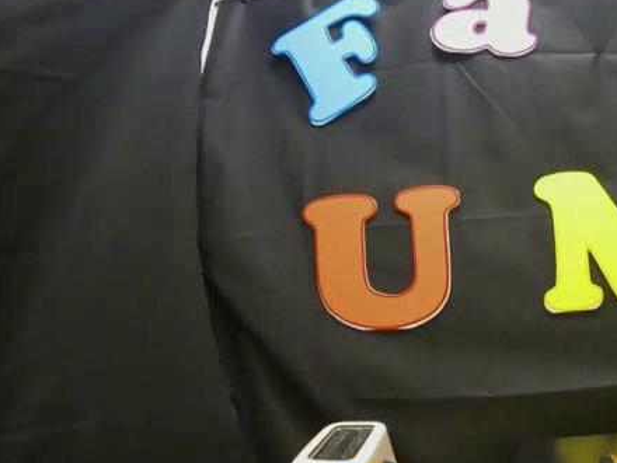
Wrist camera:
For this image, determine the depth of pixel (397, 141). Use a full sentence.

From the lens, pixel (397, 141) is about 81.8 cm away.

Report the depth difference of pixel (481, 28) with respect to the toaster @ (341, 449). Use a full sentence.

Depth-wise, pixel (481, 28) exceeds the toaster @ (341, 449) by 18.3 cm.

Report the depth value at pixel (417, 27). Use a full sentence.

Pixel (417, 27) appears at a camera distance of 82.9 cm.

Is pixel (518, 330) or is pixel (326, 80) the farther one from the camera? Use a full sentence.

In terms of distance to the camera, between pixel (518, 330) and pixel (326, 80) the larger belongs to pixel (326, 80).

